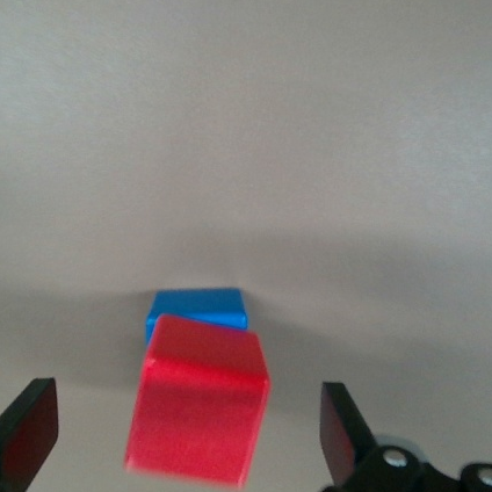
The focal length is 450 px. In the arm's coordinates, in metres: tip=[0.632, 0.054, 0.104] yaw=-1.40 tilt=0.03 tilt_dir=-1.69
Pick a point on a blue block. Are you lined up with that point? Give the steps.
Blue block: pixel (199, 310)
Spot straight below the gripper: (194, 384)
Gap right in the picture ≈ 0.001 m
Gap up in the picture ≈ 0.011 m
Picture right, in the arm's axes = (cos(yaw), sin(yaw)) = (cos(-1.40), sin(-1.40)) = (0.170, -0.985)
Picture up, in the arm's axes = (-sin(yaw), cos(yaw)) = (0.985, 0.170)
Move = gap right · picture right + gap up · picture up = 0.001 · (0.170, -0.985) + 0.011 · (0.985, 0.170) = (0.011, 0.001) m
Target = tip + move = (0.632, 0.054) + (0.011, 0.001) = (0.643, 0.055) m
Distance to move = √(0.011² + 0.001²) = 0.011 m
Lined up (within 0.02 m)? 0.011 < 0.02, so yes
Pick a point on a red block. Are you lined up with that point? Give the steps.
Red block: pixel (199, 414)
Spot straight below the gripper: (194, 384)
Gap right in the picture ≈ 0.001 m
Gap up in the picture ≈ -0.012 m
Picture right, in the arm's axes = (cos(yaw), sin(yaw)) = (cos(-1.40), sin(-1.40)) = (0.170, -0.985)
Picture up, in the arm's axes = (-sin(yaw), cos(yaw)) = (0.985, 0.170)
Move = gap right · picture right + gap up · picture up = 0.001 · (0.170, -0.985) + (-0.012) · (0.985, 0.170) = (-0.012, -0.003) m
Target = tip + move = (0.632, 0.054) + (-0.012, -0.003) = (0.620, 0.051) m
Distance to move = √((-0.012)² + (-0.003)²) = 0.012 m
Lined up (within 0.02 m)? 0.012 < 0.02, so yes
